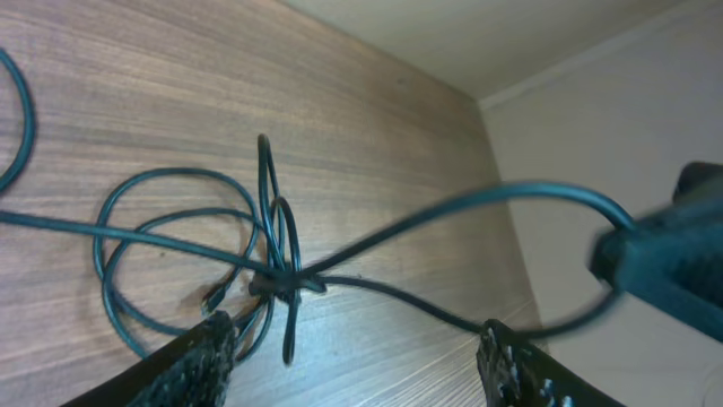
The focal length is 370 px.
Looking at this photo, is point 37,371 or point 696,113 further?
point 696,113

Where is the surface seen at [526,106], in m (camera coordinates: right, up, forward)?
(0.390, 0.231, 0.862)

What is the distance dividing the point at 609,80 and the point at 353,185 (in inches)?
24.95

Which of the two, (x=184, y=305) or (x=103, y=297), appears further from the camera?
(x=184, y=305)

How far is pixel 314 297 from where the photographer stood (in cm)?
38.9

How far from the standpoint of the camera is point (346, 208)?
463 mm

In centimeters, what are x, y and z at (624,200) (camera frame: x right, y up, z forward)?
(53.0, 0.8, 73.4)

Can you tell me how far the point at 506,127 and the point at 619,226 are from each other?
2.751 feet

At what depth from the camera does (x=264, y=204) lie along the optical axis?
1.174 feet

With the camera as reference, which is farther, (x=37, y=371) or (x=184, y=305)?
(x=184, y=305)

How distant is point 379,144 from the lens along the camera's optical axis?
1.820 feet

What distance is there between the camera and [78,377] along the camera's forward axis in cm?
23.4

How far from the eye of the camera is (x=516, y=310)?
0.753 metres

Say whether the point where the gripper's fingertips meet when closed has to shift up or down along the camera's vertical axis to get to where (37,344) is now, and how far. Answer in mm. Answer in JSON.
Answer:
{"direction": "down", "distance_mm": 53}

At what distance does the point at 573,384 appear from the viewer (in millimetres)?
61

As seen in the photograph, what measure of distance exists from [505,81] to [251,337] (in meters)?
0.791

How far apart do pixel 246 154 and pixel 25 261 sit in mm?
195

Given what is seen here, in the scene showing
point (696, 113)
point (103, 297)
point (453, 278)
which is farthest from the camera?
point (696, 113)

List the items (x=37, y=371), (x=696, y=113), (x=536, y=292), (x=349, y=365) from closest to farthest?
(x=37, y=371), (x=349, y=365), (x=696, y=113), (x=536, y=292)

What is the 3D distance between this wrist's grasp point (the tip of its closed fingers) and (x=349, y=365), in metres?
0.336

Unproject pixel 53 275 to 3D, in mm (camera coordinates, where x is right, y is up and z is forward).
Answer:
(-204, -47, 239)

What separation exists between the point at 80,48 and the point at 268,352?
0.978ft

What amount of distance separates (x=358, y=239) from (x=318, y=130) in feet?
0.482

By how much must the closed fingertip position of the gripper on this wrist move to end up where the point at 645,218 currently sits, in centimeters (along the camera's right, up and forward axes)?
(9.8, 2.9, 2.9)

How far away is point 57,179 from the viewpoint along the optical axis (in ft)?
0.835

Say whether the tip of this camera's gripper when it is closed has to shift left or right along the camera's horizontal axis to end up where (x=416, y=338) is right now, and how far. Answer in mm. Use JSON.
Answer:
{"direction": "right", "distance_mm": 74}

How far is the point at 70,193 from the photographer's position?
10.16 inches
